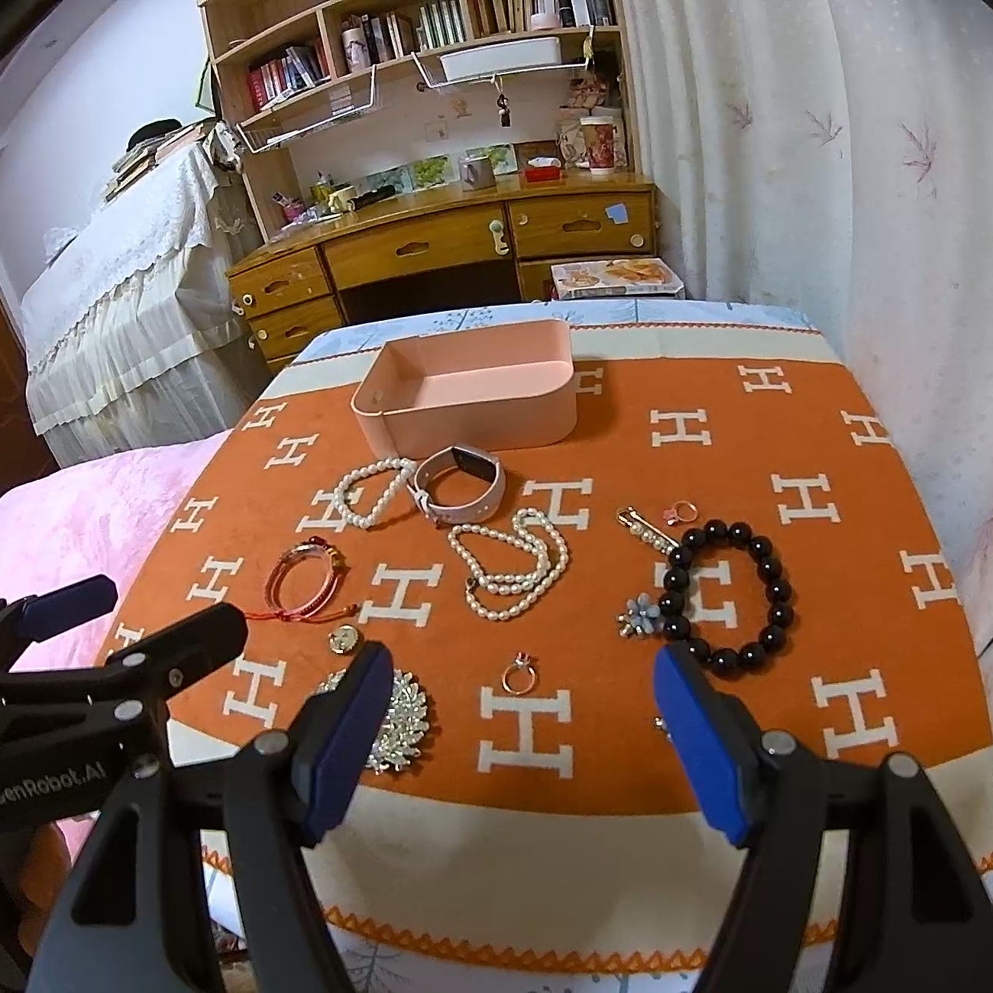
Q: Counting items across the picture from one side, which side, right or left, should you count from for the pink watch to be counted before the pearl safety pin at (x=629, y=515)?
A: left
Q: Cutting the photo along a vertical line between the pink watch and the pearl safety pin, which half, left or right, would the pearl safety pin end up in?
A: right
